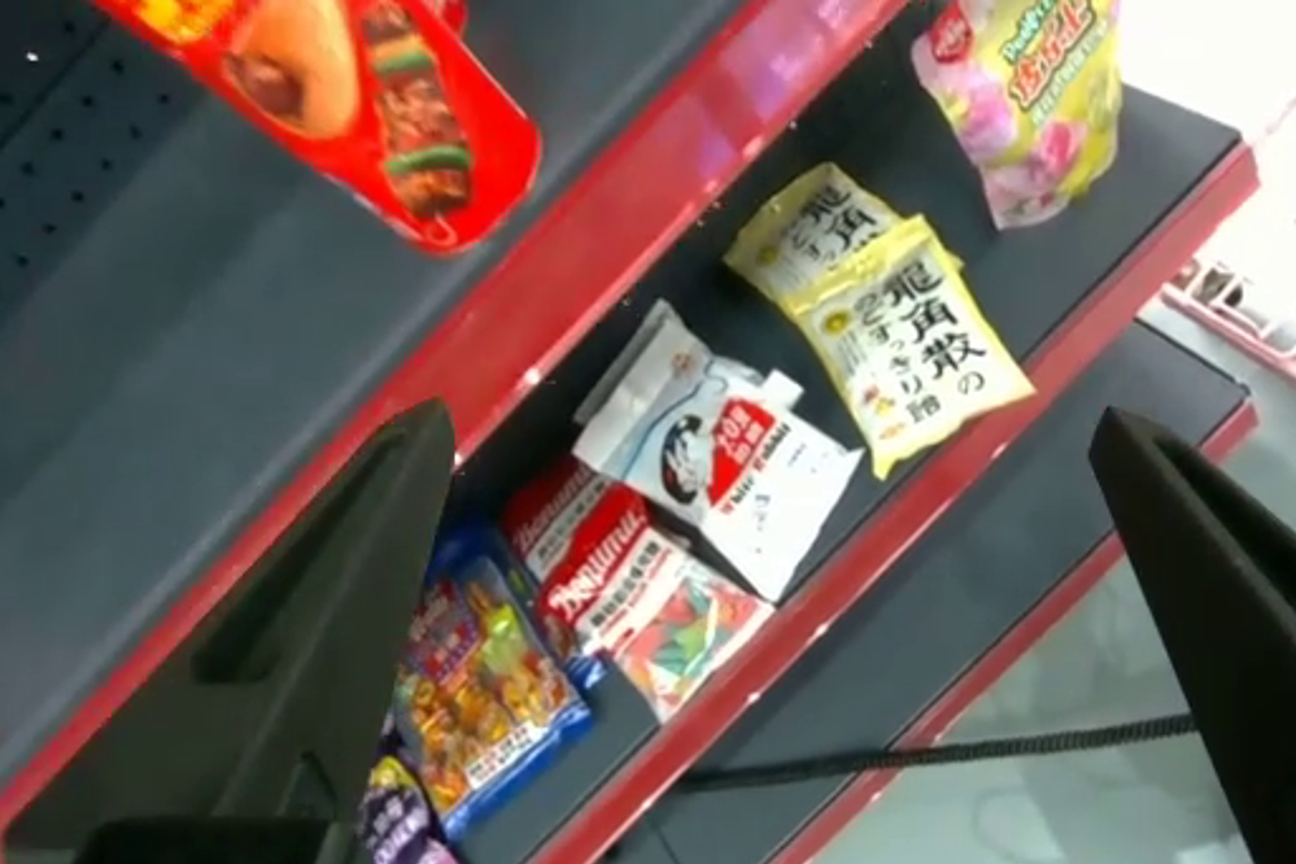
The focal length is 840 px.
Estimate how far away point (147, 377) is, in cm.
38.5
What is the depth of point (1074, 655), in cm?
99.4
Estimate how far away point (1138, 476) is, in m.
0.115
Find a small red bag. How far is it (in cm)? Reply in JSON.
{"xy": [349, 74], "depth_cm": 24.7}
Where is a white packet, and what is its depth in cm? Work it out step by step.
Pixel: (693, 433)
Edges: (619, 381), (819, 527)
Size in the image = √((819 − 619)² + (527 − 381)²) = 248 px
Actual size ≈ 21.0 cm
Distance = focal length × actual size / size in the image = 840 × 21.0 / 248 = 71.1 cm
